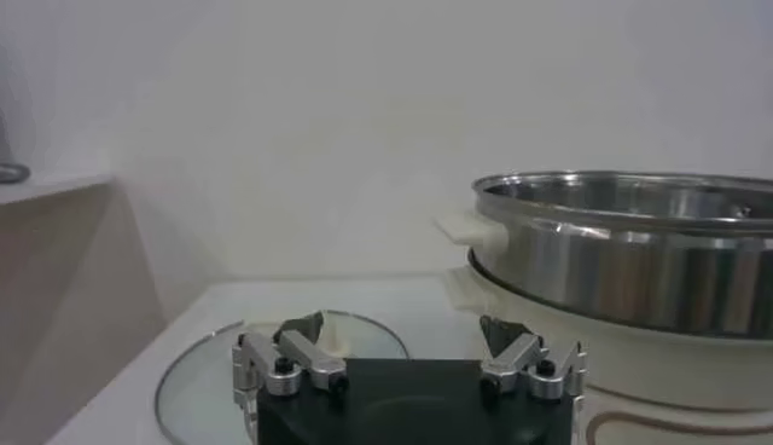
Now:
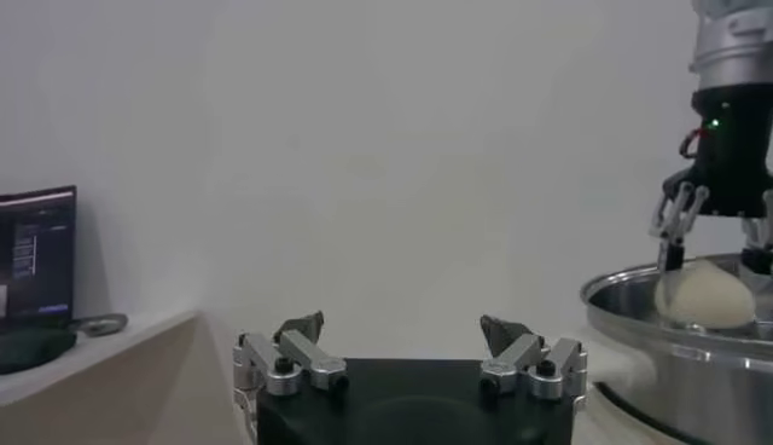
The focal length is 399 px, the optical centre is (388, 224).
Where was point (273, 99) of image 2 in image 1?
out of view
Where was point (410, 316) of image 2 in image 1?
[333, 207]
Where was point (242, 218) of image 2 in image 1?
[166, 83]
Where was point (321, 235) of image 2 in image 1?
[252, 114]
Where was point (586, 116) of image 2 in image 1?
[531, 32]
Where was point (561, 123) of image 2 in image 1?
[505, 35]
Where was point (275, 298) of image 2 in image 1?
[199, 173]
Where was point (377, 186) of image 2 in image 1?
[314, 71]
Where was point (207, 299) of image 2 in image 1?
[124, 166]
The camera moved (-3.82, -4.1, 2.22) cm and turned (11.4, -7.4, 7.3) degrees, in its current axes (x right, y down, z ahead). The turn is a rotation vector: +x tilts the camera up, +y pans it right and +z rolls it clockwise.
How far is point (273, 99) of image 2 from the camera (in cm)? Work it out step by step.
In image 1: out of view, so can't triangulate
Depth by eye ≈ 68.8 cm
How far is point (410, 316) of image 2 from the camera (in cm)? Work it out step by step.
In image 1: (333, 207)
Lens distortion: small
Without the rotation = (333, 207) rotated by (-11.4, 7.4, -7.3) degrees = (388, 290)
Disparity in y = 290 − 316 = -26 px
Pixels from centre = 290 − 224 = 66 px
Depth = (focal length × move down − pixels from centre × move ahead) ÷ disparity = (399 × (-4.1) − 66 × 2.22) ÷ (-26) = (-1635.9 − 146.52) ÷ (-26) = -1782.42 ÷ (-26) = 68.6 cm
